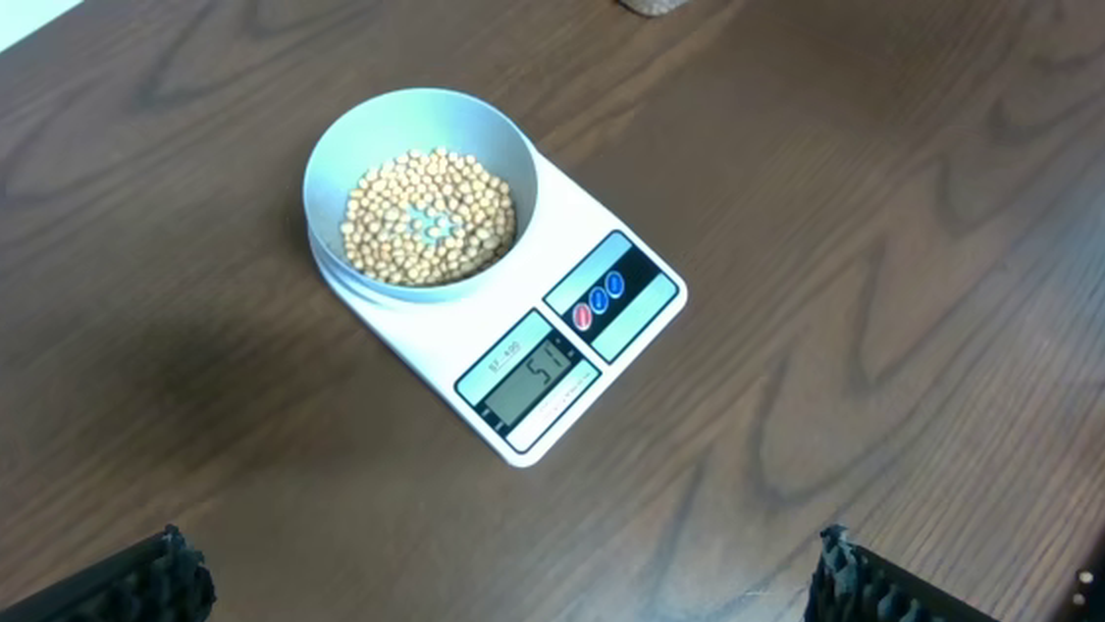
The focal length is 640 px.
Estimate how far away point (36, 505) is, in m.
0.343
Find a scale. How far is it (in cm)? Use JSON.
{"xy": [523, 336], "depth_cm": 36.6}
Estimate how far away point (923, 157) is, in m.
0.444
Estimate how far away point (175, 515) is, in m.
0.345
